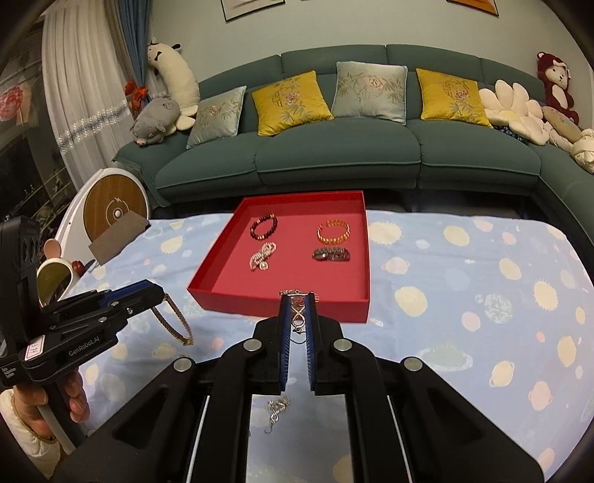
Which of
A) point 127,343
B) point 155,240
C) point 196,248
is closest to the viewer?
point 127,343

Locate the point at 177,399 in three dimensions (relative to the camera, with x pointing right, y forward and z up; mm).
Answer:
(-36, 50, -48)

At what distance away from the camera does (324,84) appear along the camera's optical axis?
114.4 centimetres

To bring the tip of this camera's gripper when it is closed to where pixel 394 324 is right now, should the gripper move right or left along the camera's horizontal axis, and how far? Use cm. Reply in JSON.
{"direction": "right", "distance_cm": 11.5}

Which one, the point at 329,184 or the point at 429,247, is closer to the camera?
the point at 429,247

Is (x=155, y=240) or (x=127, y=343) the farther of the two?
(x=155, y=240)

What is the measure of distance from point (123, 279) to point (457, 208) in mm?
1345

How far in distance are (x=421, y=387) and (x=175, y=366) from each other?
3.27 inches

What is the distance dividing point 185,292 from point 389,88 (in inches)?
49.63

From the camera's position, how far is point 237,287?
33.9 centimetres

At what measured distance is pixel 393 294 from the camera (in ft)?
0.905

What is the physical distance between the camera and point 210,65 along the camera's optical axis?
133.0cm

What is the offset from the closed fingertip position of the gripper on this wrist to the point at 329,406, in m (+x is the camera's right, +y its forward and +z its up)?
(0.032, 0.057, -0.131)

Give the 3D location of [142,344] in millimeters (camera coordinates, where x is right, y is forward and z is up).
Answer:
(-244, 270, -163)

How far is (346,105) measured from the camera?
1.066m

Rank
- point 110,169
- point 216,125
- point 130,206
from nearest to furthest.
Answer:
point 110,169 < point 130,206 < point 216,125

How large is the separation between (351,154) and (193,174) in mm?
781

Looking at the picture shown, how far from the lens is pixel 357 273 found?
0.318m

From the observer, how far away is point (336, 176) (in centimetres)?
88.8

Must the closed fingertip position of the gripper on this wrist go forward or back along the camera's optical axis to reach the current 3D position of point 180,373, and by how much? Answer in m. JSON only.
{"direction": "back", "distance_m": 0.069}

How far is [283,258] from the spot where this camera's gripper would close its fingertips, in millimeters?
243

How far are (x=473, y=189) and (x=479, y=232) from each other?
655mm

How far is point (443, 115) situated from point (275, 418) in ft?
4.352

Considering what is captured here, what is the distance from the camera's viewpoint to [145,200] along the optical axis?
3.785 ft

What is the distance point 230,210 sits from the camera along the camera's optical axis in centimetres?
134.5

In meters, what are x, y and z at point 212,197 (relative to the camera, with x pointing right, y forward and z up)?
(-0.458, 1.163, 0.235)

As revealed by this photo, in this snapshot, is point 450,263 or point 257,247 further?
point 257,247
